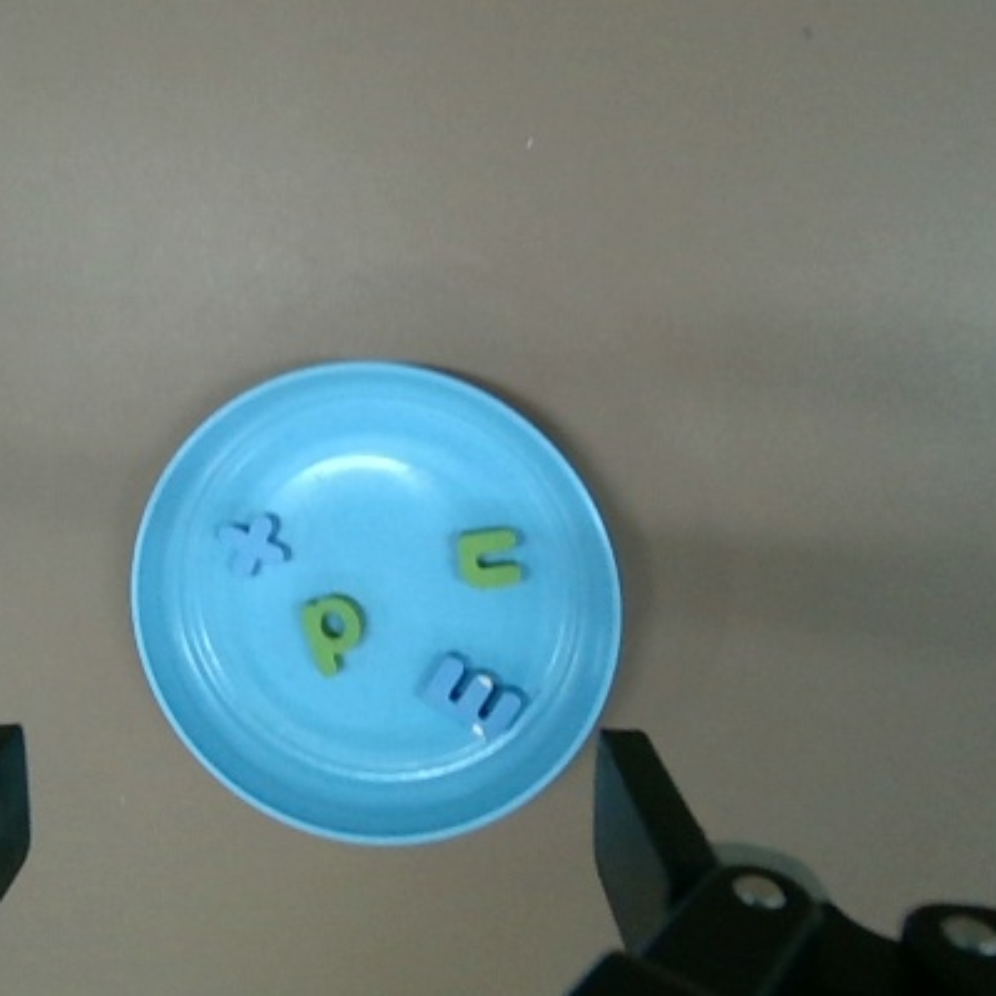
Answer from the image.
| gripper approach distance the blue plate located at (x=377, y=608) | 0.242 m |
| the blue plate lateral side relative to the gripper | right |
